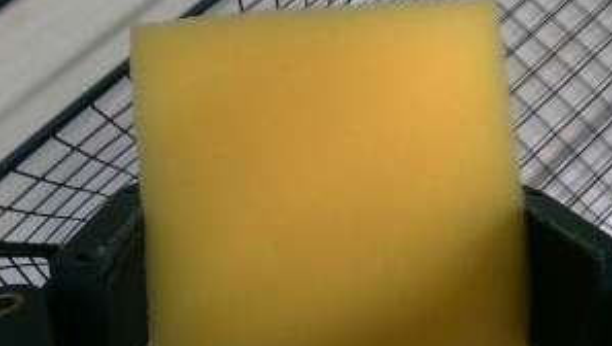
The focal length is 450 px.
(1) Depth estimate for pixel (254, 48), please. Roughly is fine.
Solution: The range from the camera to pixel (254, 48) is 7 centimeters.
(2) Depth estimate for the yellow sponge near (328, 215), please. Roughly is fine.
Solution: The range from the camera to the yellow sponge near (328, 215) is 7 centimeters.
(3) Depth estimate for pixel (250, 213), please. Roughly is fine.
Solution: The range from the camera to pixel (250, 213) is 7 centimeters.
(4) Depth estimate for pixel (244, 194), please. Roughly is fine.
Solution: The range from the camera to pixel (244, 194) is 7 centimeters.
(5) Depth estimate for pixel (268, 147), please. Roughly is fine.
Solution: The range from the camera to pixel (268, 147) is 7 centimeters.
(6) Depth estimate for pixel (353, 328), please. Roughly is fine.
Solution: The range from the camera to pixel (353, 328) is 7 centimeters.
